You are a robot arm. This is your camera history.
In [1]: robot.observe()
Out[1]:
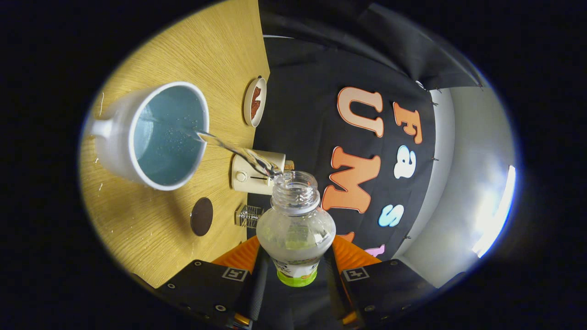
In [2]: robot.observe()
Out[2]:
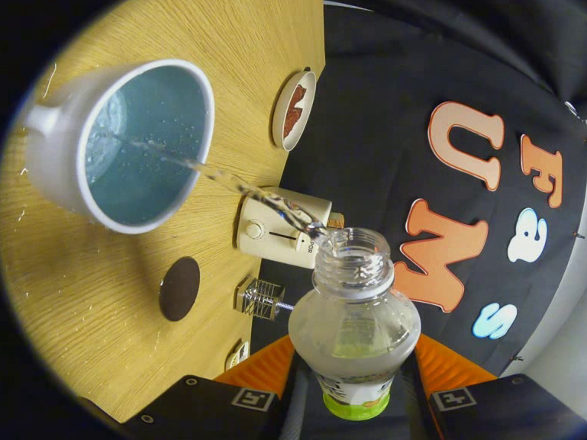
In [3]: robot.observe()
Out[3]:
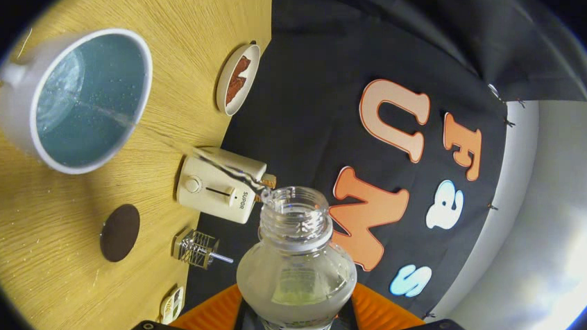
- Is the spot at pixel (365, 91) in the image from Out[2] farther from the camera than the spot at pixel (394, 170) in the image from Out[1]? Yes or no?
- no
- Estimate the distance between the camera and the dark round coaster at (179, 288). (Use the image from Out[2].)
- 0.280 m
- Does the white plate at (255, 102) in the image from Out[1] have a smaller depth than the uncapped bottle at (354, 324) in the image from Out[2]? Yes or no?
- no
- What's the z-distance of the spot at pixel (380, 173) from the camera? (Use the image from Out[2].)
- 0.644 m
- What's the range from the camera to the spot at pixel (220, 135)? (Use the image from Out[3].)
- 0.590 m
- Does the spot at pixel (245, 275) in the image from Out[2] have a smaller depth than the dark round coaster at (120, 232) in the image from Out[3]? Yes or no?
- no
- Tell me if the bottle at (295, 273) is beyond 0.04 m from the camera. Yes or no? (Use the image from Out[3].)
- yes
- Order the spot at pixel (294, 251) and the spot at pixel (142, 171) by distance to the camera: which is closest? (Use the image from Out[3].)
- the spot at pixel (294, 251)
